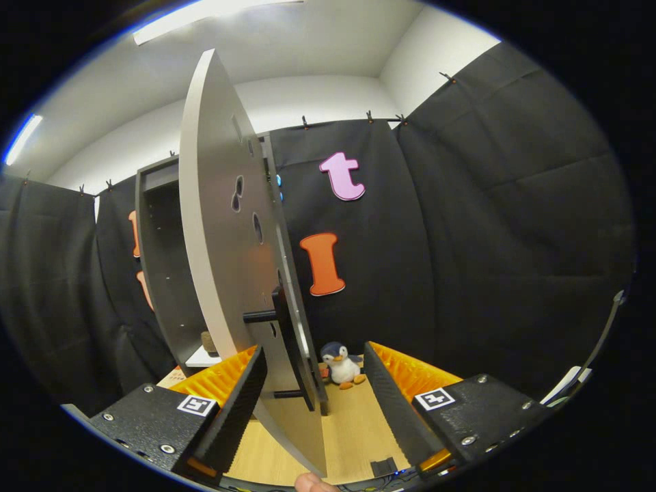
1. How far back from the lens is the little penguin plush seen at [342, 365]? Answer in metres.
around 0.665 m
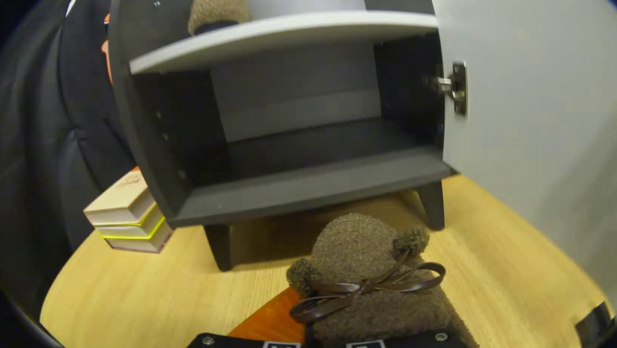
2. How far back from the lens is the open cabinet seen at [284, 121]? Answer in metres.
around 0.467 m
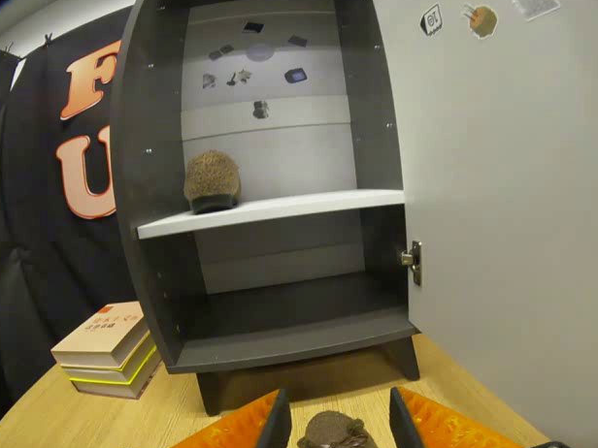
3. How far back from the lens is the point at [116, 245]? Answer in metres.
around 0.726 m
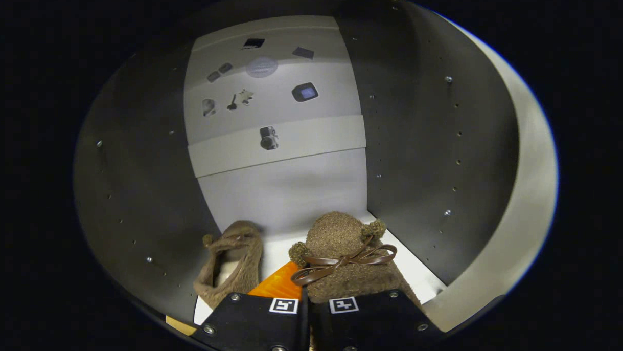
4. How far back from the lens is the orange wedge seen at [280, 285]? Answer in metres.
around 0.083 m
